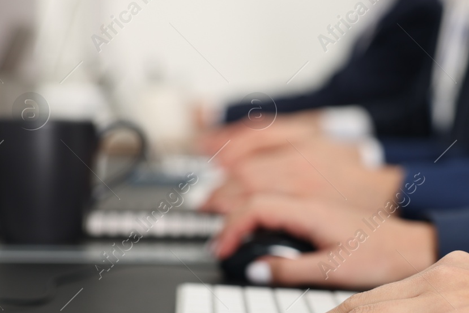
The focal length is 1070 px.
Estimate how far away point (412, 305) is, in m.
0.49
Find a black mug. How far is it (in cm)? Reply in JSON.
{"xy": [45, 176], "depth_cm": 78.3}
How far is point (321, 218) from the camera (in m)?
0.72
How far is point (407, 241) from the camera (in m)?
0.70
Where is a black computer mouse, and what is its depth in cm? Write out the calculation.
Location: (260, 250)
Opposite edges: (220, 267), (307, 241)
Apparent span = √((307 - 220)² + (267 - 241)²) = 91 px
Real span ≈ 6.0 cm
Distance = focal length × real span / apparent span = 1070 × 6.0 / 91 = 70.5 cm
